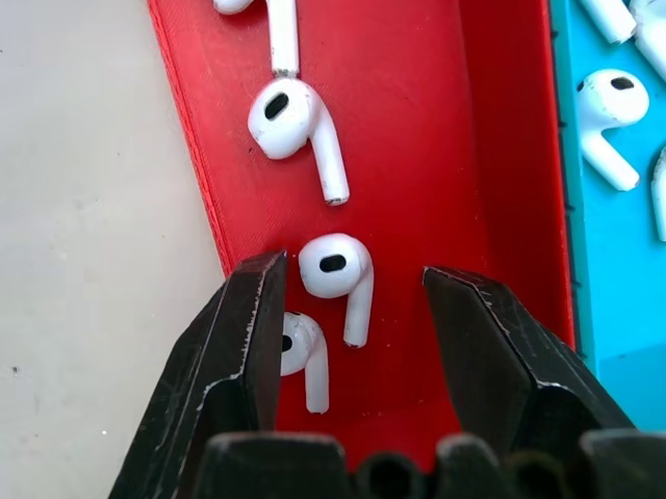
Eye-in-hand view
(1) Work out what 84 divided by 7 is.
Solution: 84 divided by 7 is 12.
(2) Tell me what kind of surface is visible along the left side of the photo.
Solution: It is a plain, pale grey or off-white surface with a few small specks.
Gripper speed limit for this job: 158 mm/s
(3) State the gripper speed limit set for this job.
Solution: 158 mm/s
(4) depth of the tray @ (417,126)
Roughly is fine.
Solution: approximately 0.11m
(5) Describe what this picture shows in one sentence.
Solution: A black two-fingered gripper reaches over a red tray holding several white wireless earbuds, with more earbuds in a blue tray to the right.
